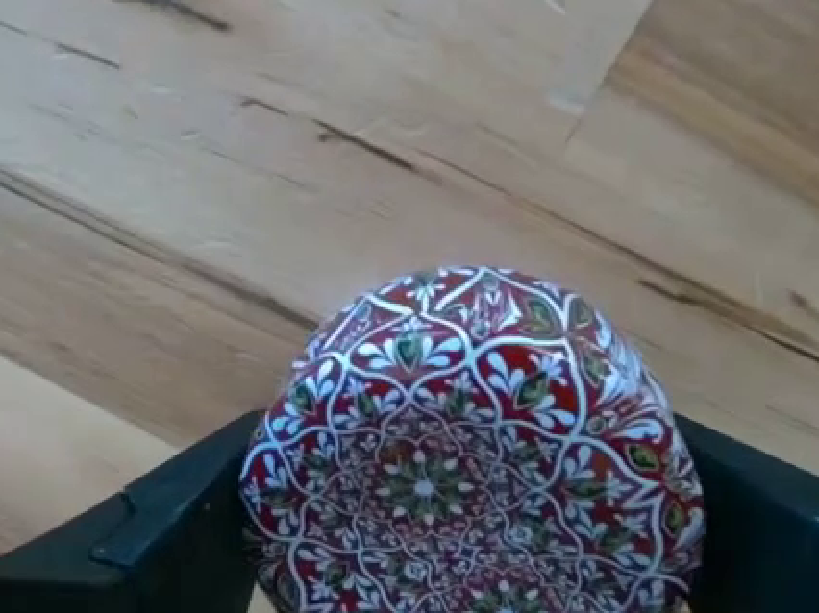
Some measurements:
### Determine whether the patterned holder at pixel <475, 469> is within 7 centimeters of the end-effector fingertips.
yep

